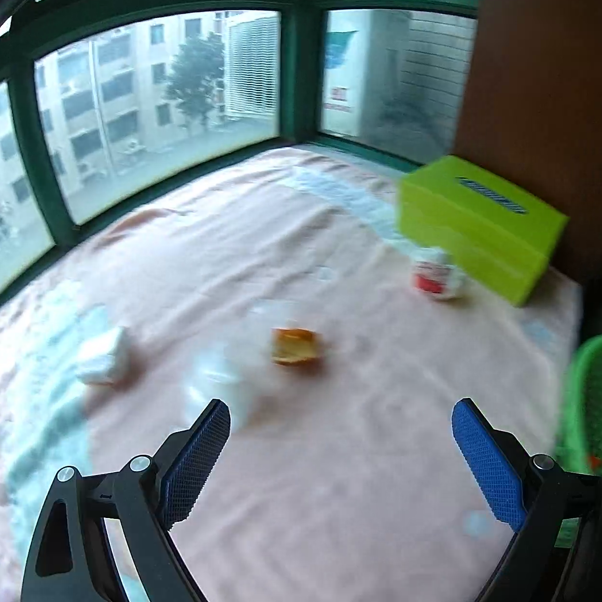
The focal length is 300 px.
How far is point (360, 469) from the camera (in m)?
0.209
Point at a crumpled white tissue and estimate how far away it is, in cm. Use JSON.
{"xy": [103, 357], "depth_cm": 21.7}
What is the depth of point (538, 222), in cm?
29.4
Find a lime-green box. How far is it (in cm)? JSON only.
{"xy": [480, 225], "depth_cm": 30.1}
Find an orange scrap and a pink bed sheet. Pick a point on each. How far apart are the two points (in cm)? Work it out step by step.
Orange scrap: at (294, 346), depth ≈ 25.3 cm
Pink bed sheet: at (340, 476), depth ≈ 20.5 cm
Offset across the image ≈ 10.3 cm
Depth offset = 25.3 − 20.5 = 4.8 cm
Total distance = √(offset across the image² + depth offset²) = √(10.3² + 4.8²) = 11.4 cm
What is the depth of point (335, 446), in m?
0.220
